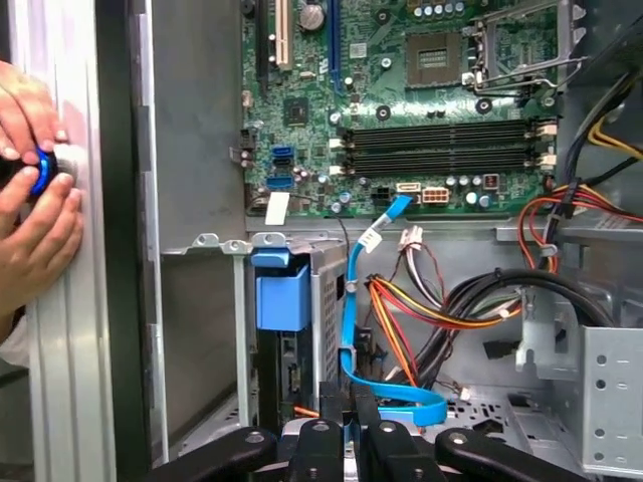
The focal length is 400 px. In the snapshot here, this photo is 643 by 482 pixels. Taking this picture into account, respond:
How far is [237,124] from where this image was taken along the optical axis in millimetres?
334

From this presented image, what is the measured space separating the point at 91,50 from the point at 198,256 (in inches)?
10.74

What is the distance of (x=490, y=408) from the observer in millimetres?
303

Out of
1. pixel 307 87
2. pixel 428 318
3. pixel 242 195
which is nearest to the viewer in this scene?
pixel 428 318

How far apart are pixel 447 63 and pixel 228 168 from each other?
187 millimetres

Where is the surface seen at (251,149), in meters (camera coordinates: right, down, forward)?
(-0.059, -0.082, 0.334)

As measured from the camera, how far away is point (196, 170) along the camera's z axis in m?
0.279

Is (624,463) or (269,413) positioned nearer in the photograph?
(624,463)

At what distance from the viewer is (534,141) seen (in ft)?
0.927

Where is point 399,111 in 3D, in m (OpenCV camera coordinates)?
(0.061, -0.105, 0.309)

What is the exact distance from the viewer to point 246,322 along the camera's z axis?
7.97 inches

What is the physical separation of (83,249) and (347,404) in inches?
14.68

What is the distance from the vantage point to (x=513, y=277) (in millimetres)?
256

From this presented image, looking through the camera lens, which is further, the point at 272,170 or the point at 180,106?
the point at 272,170

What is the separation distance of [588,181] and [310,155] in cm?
20.9

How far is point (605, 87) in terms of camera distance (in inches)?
11.09

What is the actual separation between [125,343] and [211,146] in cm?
16.0

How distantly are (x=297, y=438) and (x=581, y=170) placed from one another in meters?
0.288

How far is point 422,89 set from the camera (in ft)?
0.996

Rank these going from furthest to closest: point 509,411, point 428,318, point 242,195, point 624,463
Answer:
point 242,195, point 509,411, point 428,318, point 624,463

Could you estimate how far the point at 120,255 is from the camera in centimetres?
19.4

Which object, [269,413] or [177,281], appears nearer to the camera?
[269,413]

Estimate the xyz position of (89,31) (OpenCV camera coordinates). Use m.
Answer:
(-0.231, -0.214, 0.391)
